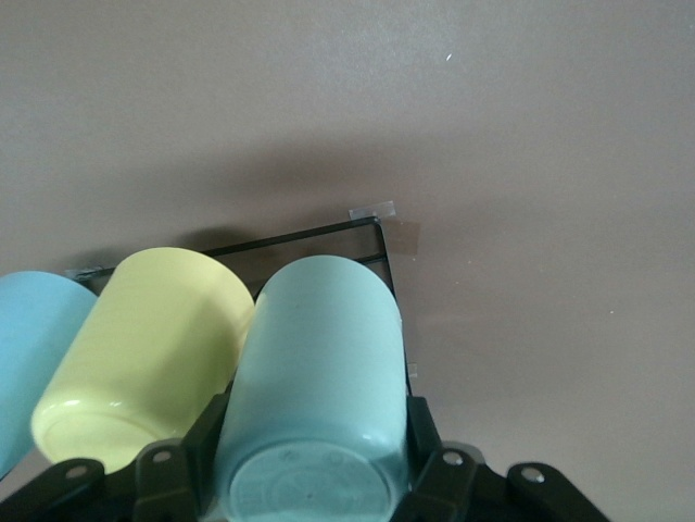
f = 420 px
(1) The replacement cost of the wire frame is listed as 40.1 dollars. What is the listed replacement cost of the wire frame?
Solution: The listed replacement cost of the wire frame is 40.1 dollars.
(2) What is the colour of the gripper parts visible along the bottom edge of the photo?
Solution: Black
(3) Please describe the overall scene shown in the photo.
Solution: Three cups, one blue, one pale yellow and one light aqua, are seen from a low angle in front of a plain greyish surface. A thin black wire frame with pieces of clear tape near it is behind them. Black gripper parts with visible screws extend along the bottom of the view.
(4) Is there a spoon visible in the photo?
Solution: No, there is no spoon visible in the photo.
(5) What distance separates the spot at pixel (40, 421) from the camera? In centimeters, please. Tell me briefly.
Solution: The depth at the spot at pixel (40, 421) is 15 centimetres.
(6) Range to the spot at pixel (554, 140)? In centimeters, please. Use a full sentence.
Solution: From the viewpoint of this photo, the spot at pixel (554, 140) is 27 centimetres away.
